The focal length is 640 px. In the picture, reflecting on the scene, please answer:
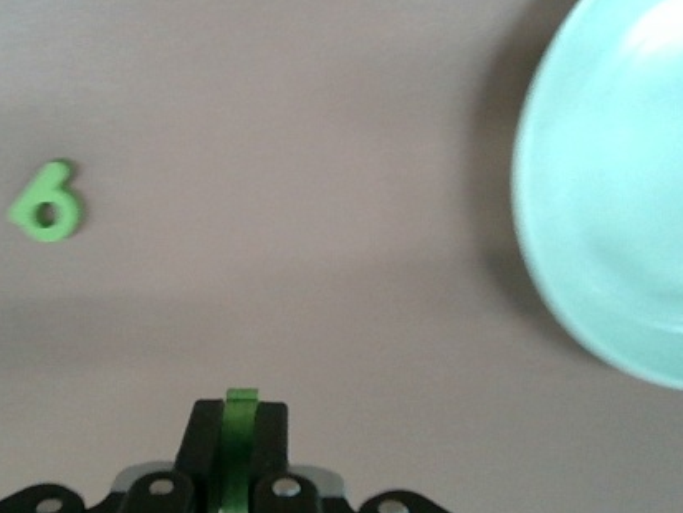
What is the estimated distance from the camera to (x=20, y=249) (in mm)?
263

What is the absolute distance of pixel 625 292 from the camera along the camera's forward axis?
0.903ft

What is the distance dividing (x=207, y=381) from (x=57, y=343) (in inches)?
2.75

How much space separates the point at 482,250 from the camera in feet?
0.929

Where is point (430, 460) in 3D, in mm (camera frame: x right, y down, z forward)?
(41, 97, 317)

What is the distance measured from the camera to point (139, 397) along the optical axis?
29.2 cm

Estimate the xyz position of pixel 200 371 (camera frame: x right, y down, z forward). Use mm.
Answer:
(-64, 52, 290)

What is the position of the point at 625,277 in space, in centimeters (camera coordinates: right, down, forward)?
(11.6, 0.8, 27.7)

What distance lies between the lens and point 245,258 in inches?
10.80

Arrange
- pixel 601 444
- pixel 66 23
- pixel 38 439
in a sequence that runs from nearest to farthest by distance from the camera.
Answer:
1. pixel 66 23
2. pixel 38 439
3. pixel 601 444

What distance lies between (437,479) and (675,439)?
0.374 ft

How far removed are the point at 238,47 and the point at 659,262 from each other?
0.197 metres

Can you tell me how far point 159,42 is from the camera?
0.790 feet

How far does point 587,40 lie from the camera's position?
239 millimetres

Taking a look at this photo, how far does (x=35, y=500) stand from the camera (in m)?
0.108

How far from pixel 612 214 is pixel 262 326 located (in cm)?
15.4

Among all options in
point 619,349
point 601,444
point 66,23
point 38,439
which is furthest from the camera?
point 601,444

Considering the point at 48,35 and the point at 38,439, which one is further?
the point at 38,439

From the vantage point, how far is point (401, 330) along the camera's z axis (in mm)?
292

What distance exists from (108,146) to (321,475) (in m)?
0.154

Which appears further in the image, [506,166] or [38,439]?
[38,439]

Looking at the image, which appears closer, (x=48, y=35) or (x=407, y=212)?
(x=48, y=35)

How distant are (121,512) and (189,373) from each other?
0.606 ft
